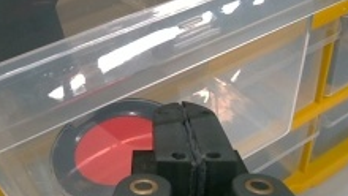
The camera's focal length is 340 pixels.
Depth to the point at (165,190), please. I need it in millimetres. 72mm
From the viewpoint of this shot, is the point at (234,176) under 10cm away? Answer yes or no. Yes
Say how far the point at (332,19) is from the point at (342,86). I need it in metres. 0.086m
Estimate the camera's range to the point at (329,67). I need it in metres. 0.297m
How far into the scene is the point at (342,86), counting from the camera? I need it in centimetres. 32.4cm
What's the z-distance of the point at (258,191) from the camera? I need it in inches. 2.9in
